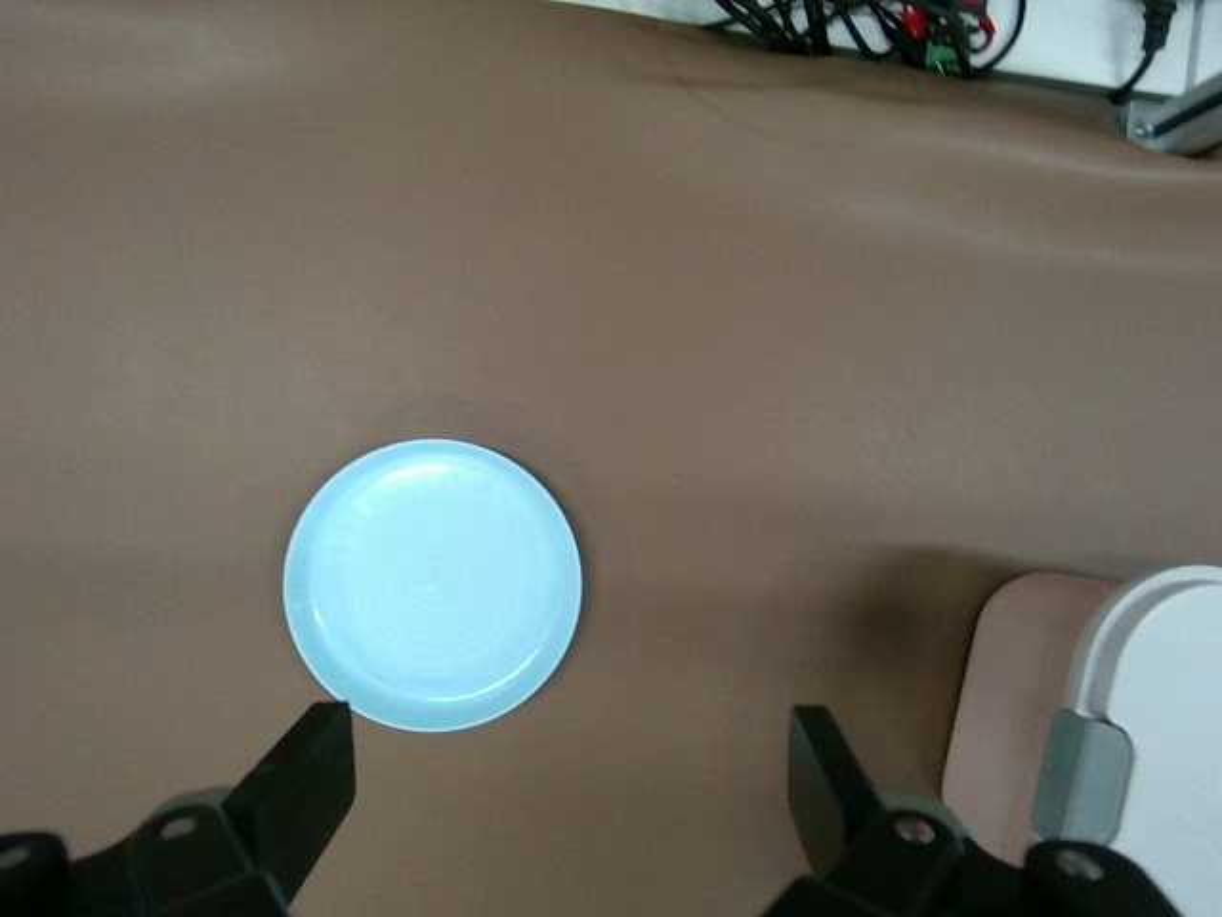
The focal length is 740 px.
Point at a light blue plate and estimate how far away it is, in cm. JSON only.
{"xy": [434, 564], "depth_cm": 48.0}
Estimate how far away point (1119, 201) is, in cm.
51.8
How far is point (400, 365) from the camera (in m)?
0.481
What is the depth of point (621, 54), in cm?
48.9
